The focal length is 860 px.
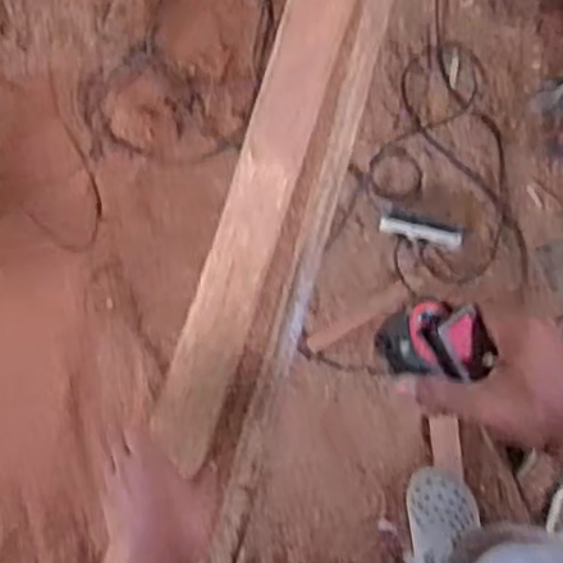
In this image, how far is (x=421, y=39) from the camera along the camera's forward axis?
177.2cm

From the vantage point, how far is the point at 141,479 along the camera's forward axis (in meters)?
0.79

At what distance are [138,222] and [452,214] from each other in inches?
24.22

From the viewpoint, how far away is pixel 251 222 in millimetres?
896

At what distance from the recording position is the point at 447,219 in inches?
66.55

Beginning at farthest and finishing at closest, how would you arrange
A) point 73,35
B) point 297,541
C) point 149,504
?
point 73,35 > point 297,541 > point 149,504

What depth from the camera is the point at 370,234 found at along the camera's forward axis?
168.7 centimetres

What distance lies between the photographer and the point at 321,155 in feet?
3.10

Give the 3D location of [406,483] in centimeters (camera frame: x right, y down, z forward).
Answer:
(22.5, 36.2, 159.0)

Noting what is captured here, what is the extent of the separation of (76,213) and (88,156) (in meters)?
0.12

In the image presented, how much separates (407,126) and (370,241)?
257mm

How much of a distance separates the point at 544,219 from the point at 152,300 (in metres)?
0.78

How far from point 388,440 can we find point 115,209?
2.231 ft

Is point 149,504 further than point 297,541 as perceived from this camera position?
No

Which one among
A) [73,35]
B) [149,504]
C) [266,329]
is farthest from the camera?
[73,35]

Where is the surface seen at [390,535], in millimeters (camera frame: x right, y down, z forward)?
(194, 450, 1574)

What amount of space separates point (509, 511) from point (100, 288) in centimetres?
85.5

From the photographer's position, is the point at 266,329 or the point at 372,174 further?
the point at 372,174

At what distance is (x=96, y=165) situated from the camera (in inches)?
66.32

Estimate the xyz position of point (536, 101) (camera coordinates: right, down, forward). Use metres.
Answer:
(0.520, -0.366, 1.739)

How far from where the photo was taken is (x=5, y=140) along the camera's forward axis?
168.0 centimetres

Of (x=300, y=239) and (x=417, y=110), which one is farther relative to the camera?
(x=417, y=110)

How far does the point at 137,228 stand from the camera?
168.1 cm
